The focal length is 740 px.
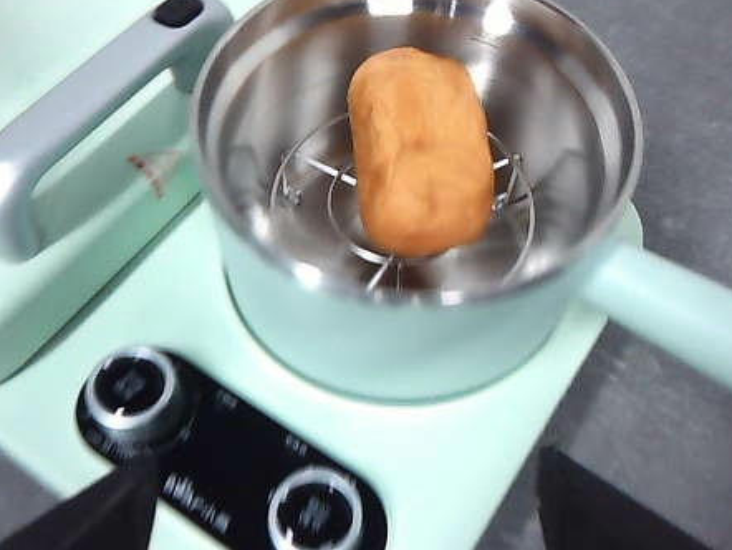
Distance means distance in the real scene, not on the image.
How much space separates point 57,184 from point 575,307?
219mm

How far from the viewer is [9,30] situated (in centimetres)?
35.7

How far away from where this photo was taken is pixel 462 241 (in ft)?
0.87

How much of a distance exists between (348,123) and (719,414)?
0.729ft

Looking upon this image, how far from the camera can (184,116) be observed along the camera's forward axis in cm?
32.6

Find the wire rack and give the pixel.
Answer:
(333, 201)

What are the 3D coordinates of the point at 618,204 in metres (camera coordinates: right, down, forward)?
(0.080, -0.022, 0.241)

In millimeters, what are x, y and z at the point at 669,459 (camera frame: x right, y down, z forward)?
(139, 85, 346)

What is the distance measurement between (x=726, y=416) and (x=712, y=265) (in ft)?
0.28

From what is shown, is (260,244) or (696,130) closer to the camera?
(260,244)

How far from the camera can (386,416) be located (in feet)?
0.96

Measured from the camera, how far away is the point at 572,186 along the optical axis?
28.2 centimetres

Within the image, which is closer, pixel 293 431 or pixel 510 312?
pixel 510 312

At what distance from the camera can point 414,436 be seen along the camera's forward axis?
0.29 m

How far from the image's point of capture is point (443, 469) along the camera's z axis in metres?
0.28

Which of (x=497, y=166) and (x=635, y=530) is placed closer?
(x=635, y=530)

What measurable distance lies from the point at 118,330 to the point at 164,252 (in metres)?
0.04

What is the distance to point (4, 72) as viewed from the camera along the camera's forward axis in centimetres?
34.1
